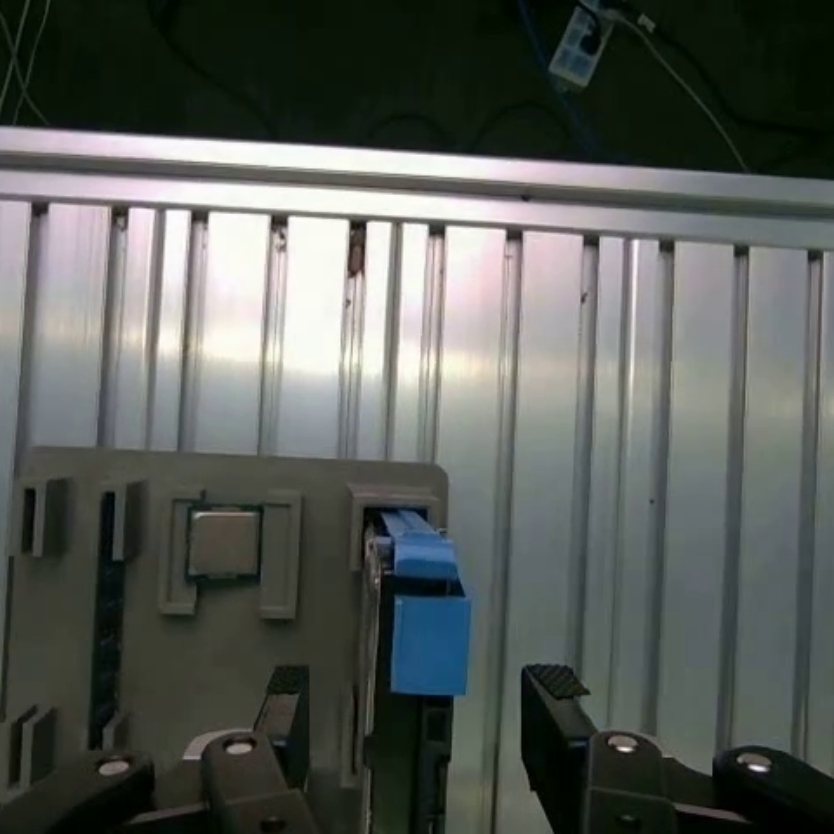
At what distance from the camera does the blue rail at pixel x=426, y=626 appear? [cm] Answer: 18
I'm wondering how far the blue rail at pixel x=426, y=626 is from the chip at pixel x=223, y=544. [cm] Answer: 16
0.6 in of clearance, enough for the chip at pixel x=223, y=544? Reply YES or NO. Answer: NO.
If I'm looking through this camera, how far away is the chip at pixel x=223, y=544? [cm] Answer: 32
